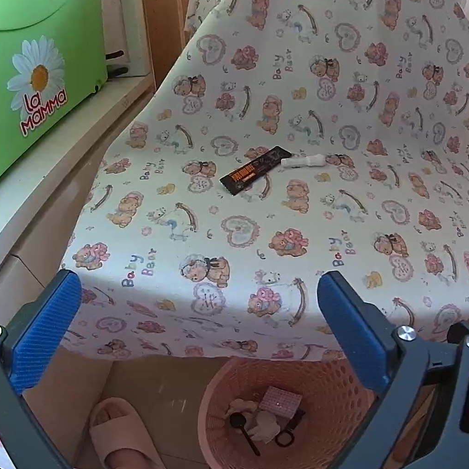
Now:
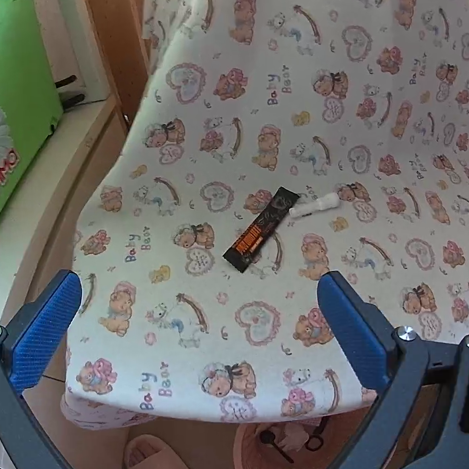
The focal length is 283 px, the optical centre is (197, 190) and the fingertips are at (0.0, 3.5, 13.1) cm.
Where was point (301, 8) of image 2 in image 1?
[303, 7]
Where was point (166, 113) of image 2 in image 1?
[192, 69]
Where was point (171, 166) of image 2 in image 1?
[190, 116]
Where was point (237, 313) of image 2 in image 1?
[224, 221]
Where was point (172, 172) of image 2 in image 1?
[190, 122]
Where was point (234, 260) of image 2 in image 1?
[229, 185]
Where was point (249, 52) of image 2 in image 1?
[261, 36]
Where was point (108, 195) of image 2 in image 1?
[136, 131]
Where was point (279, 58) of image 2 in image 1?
[284, 43]
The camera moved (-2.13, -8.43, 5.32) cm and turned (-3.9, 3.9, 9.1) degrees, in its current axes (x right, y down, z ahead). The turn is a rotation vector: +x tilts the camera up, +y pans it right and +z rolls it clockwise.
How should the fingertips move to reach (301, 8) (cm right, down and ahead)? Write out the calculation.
In image 1: (303, 7)
Lens distortion: large, but it has little effect on this depth
Corrected for the turn = (303, 7) rotated by (3.9, -3.9, -9.1) degrees = (254, -31)
Shift in x = 254 - 301 = -47 px
Pixels from centre = 254 - 197 = 57 px
Depth = (focal length * move right - pixels from centre * move ahead) / shift = (283 * (-2.13) - 57 * 5.32) / (-47) = (-602.79 - 303.24) / (-47) = -906.03 / (-47) = 19.3 cm
Right of the camera: about 8.9 cm
Down from the camera: about -15.5 cm
From the fingertips = (right, down, depth) - fingertips = (8.9, -15.5, 19.3) - (0.0, 3.5, 13.1) = (8.9, -19.0, 6.2) cm
If I closed now, would that point be between the fingertips? no
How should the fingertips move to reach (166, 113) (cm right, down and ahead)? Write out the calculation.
In image 1: (192, 69)
Lens distortion: too large to triangulate
Depth: about 22.4 cm
Right of the camera: about -2.6 cm
Down from the camera: about -6.3 cm
From the fingertips = (right, down, depth) - fingertips = (-2.6, -6.3, 22.4) - (0.0, 3.5, 13.1) = (-2.6, -9.8, 9.3) cm
If I closed now, would that point be between the fingertips? no
